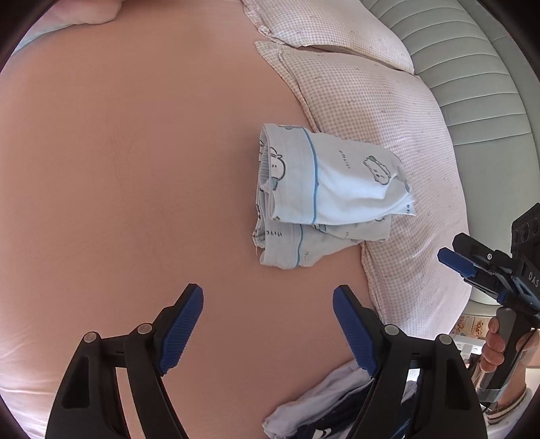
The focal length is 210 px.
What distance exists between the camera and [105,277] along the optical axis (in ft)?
0.513

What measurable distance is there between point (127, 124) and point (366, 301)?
38.6 cm

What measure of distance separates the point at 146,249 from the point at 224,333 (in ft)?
0.377

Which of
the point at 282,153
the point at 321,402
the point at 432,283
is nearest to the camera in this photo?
the point at 282,153

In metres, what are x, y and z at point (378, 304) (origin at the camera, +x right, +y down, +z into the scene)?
(0.162, 0.107, 0.265)

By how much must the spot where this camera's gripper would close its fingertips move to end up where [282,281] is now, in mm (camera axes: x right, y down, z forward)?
(15, 19, 89)

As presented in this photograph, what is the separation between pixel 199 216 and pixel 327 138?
5.64 inches

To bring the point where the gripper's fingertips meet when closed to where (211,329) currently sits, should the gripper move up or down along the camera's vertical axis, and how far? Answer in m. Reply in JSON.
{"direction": "down", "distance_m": 0.064}

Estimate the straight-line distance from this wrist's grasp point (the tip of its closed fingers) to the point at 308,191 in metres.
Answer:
0.077

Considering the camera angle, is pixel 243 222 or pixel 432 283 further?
pixel 432 283

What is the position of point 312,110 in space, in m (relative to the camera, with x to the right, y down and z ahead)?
(0.057, -0.156, 0.235)

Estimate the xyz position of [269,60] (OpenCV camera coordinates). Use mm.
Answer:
(2, -238, 221)

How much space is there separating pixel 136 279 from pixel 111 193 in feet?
0.290

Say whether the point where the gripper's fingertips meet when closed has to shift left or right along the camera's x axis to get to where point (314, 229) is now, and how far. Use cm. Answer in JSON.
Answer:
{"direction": "right", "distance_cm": 4.4}

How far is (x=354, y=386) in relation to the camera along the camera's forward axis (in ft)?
0.668

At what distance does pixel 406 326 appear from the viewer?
0.249 metres

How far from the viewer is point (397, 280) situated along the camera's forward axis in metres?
0.247

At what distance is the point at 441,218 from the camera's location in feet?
0.970

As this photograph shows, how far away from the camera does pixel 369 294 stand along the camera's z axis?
0.274 meters

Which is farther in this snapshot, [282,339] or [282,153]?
[282,339]

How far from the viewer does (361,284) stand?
0.267 meters

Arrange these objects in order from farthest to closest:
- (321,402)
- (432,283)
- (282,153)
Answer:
(432,283) > (321,402) > (282,153)

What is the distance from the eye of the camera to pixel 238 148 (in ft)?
0.693

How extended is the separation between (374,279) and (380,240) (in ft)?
0.195

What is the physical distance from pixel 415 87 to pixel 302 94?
0.334 metres

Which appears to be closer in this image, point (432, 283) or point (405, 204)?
point (405, 204)

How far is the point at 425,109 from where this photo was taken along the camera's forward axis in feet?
1.003
